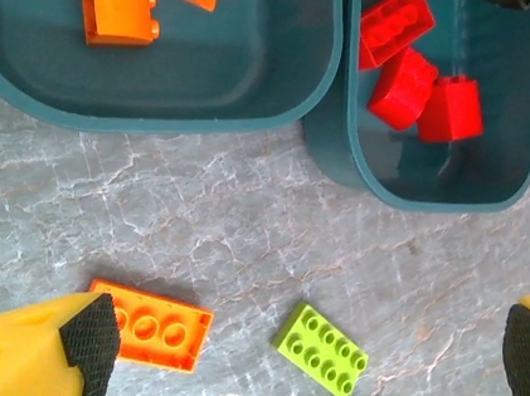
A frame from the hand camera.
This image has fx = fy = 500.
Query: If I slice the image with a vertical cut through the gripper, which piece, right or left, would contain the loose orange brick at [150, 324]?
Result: Left.
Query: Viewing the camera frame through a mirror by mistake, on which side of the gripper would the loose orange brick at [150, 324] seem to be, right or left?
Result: Right.
